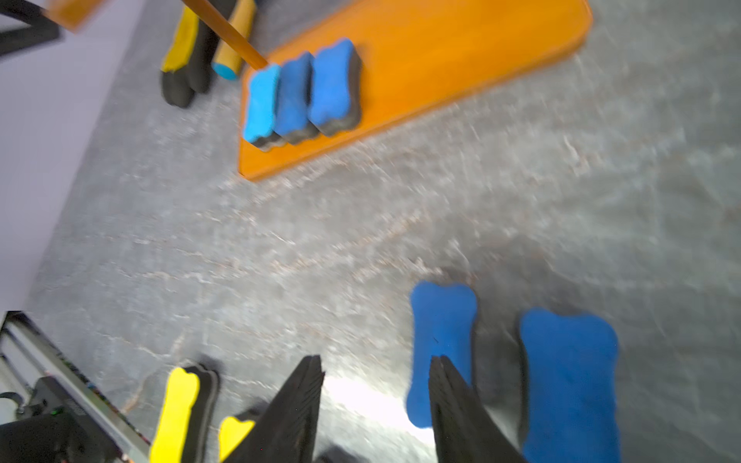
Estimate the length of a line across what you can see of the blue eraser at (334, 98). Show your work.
True size ≈ 6.8 cm
Edge pixels: (334, 45), (334, 133)
Size in pixels = 133 - 45 = 88 px
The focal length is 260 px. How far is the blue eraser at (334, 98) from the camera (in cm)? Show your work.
Depth = focal length * true size / size in pixels = 260 * 6.8 / 88 = 20.1 cm
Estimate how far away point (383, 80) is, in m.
0.214
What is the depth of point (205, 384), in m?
0.211
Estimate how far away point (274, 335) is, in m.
0.209
